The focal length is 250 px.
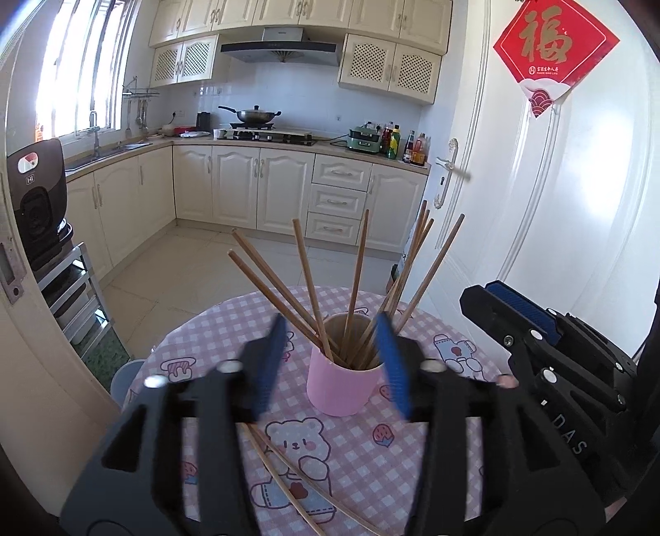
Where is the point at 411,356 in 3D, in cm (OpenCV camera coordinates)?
(2.9, 3.7, 8.5)

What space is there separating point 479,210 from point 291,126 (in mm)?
1914

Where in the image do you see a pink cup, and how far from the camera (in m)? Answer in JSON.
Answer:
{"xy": [342, 388], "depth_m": 0.224}

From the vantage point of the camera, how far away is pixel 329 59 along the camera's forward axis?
5.067ft

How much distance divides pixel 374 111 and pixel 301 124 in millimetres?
647

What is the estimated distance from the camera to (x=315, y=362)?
0.24 m

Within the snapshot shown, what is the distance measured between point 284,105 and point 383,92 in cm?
86.2

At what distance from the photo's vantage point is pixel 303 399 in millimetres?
276

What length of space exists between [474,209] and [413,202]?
1.20 m

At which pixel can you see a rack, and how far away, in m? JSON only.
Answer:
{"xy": [146, 92], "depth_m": 1.538}

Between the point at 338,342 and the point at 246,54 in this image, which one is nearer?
the point at 338,342

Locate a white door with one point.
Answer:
(578,206)

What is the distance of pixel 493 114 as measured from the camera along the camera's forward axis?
51.5 cm

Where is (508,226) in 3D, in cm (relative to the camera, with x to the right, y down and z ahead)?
(40.7, -6.4, 48.2)

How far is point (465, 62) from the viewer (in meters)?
0.58

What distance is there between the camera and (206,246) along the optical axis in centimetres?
178.5

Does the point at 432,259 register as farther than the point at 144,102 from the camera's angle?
No

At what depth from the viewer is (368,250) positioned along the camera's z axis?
6.571 ft

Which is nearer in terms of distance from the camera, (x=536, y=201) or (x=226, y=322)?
(x=226, y=322)

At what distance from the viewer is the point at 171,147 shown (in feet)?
5.34
